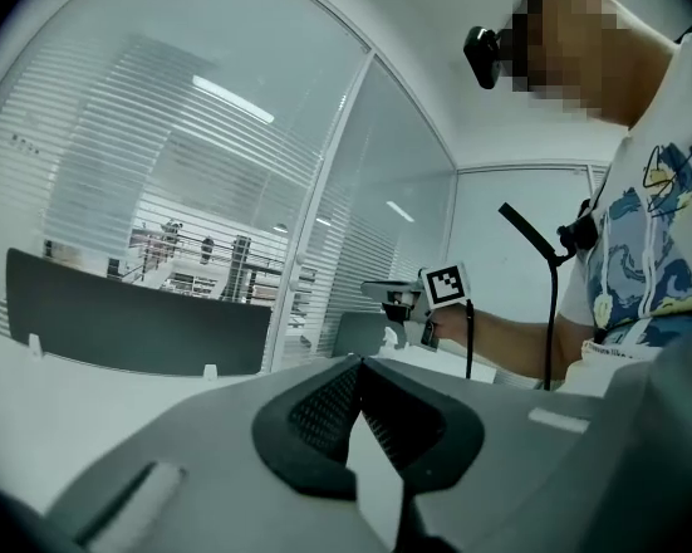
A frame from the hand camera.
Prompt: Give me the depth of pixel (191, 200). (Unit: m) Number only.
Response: 0.419

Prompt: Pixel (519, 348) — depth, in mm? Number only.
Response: 252

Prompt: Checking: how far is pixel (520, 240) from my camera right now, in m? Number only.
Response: 1.049

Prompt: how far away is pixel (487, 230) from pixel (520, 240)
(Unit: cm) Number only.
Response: 26.5

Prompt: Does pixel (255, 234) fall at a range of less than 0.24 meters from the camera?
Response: No

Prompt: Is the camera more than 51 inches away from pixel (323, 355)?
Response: No

